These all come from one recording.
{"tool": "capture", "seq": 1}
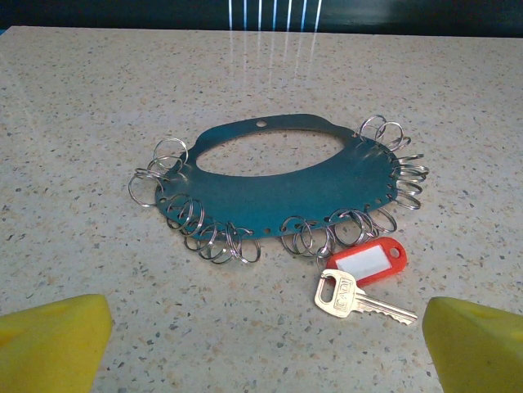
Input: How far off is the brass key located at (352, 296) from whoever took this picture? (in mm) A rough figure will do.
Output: Roughly 168 millimetres
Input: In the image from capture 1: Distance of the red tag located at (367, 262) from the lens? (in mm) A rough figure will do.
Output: Roughly 183 millimetres
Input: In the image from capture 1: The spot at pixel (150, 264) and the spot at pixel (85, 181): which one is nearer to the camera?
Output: The spot at pixel (150, 264)
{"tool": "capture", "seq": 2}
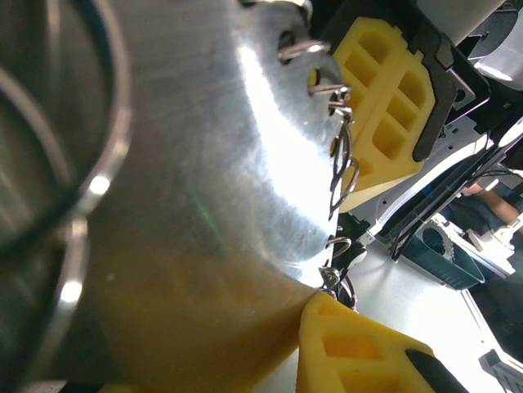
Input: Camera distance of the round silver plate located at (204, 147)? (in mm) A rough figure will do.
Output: Roughly 53 millimetres
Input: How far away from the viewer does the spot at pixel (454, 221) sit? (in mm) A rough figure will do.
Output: Roughly 1294 millimetres
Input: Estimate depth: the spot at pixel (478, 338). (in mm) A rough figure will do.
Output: Roughly 712 millimetres
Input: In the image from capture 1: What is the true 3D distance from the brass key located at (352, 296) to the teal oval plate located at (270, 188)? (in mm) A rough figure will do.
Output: Roughly 87 millimetres
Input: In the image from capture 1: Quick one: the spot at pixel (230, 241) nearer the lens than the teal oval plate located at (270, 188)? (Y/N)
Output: Y
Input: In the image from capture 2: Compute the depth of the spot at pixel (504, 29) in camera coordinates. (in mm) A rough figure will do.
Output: Roughly 221 millimetres
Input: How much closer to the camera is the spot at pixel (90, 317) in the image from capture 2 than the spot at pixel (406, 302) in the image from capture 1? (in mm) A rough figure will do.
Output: 124 millimetres
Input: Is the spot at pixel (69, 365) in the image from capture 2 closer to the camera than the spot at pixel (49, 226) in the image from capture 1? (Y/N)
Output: Y
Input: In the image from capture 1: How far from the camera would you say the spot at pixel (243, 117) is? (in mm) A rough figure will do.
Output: Roughly 274 millimetres
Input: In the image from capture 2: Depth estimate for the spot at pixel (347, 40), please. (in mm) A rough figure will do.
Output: Roughly 95 millimetres
